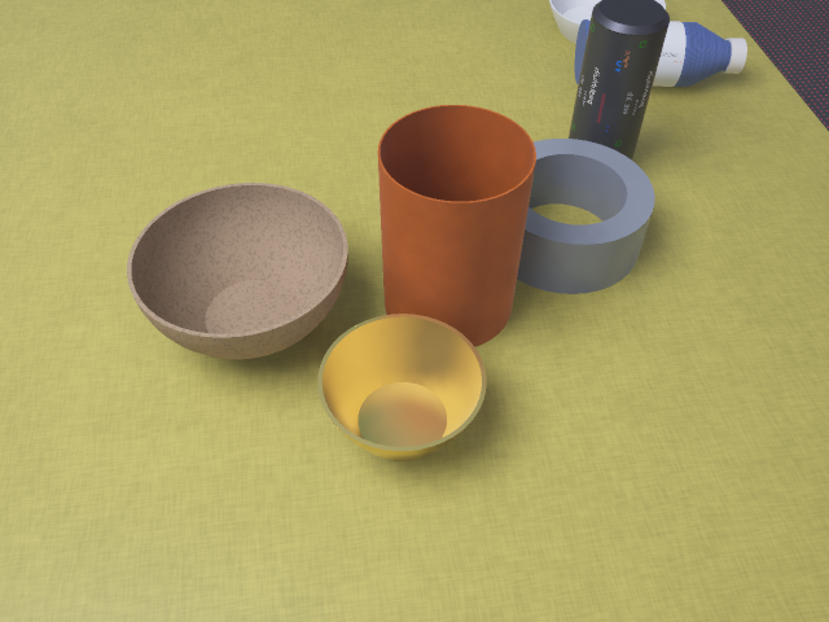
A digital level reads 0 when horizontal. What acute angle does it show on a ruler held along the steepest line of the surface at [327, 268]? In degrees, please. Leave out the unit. 57
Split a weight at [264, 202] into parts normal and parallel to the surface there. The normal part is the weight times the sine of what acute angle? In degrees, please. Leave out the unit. 13
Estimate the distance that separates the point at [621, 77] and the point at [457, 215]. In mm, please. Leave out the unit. 209
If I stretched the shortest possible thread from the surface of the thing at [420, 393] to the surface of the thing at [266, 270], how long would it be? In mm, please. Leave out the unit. 17
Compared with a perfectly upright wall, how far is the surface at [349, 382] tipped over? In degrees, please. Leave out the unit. 25
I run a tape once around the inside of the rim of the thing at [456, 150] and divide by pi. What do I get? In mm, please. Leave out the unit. 87
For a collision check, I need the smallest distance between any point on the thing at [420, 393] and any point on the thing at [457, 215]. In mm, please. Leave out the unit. 11
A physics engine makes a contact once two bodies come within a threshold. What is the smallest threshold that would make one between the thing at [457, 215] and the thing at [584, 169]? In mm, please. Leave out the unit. 6
